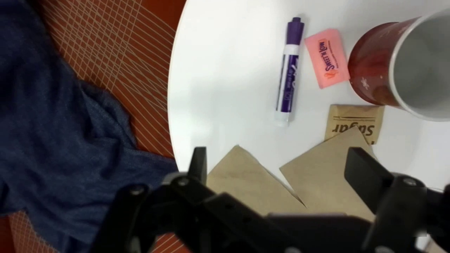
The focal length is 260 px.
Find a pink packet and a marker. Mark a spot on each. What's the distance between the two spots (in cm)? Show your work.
Pink packet: pixel (328, 58), depth ≈ 29.7 cm
Marker: pixel (289, 72), depth ≈ 30.1 cm
Gap in the image plane ≈ 4.6 cm
Depth gap = 30.1 − 29.7 = 0.4 cm
Total distance = √(gap in the image plane² + depth gap²) = √(4.6² + 0.4²) = 4.6 cm
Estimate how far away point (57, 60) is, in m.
0.58
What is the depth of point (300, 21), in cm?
28.9
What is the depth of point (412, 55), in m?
0.29
